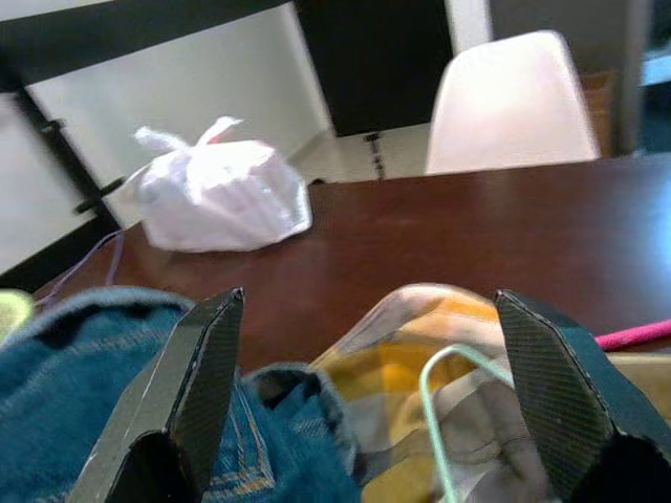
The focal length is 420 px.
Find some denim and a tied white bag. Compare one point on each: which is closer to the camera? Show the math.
Denim: at (287, 447), depth ≈ 19.3 cm
Tied white bag: at (208, 196), depth ≈ 51.5 cm
Depths: 19.3 < 51.5
Closer: denim
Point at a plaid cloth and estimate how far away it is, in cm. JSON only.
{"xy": [373, 366], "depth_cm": 25.7}
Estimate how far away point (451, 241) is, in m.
0.415
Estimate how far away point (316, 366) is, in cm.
27.2
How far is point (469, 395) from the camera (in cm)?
20.2
